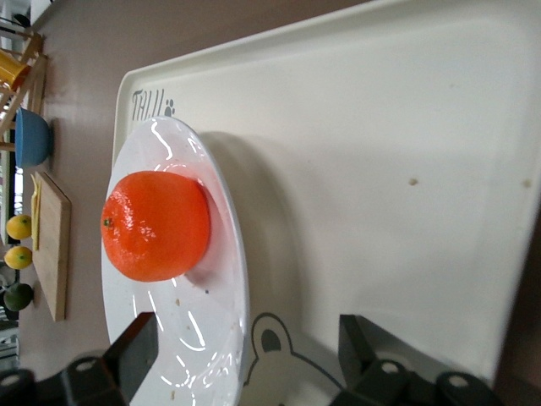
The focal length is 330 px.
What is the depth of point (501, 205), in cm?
10.1
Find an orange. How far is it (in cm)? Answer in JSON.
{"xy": [155, 215], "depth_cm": 18.5}
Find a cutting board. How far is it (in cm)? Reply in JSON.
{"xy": [51, 254], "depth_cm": 62.7}
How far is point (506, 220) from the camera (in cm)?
10.0
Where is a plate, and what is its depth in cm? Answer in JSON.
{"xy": [199, 306], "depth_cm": 22.7}
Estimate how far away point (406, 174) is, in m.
0.124
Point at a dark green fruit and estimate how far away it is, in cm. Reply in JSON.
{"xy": [18, 296], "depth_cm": 92.2}
